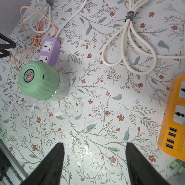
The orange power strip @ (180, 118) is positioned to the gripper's right.
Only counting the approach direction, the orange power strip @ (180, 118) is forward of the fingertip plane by 4 inches.
